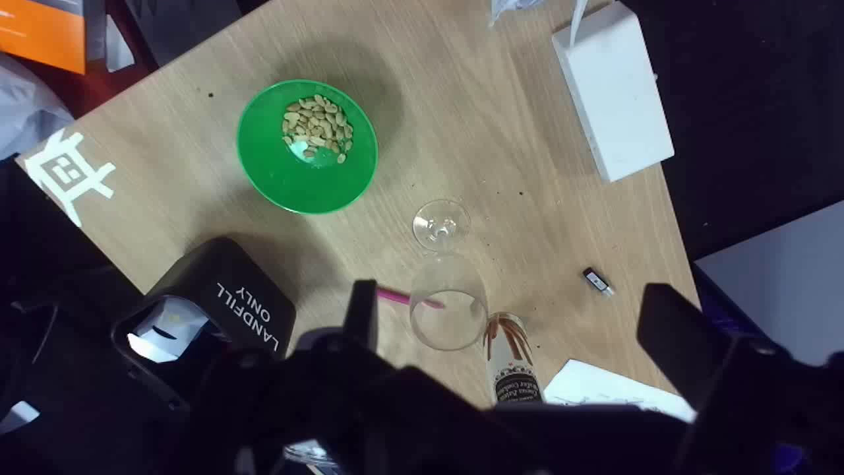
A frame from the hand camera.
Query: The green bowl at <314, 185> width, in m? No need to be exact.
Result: 0.16 metres
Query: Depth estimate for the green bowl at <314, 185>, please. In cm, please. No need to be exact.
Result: 59 centimetres
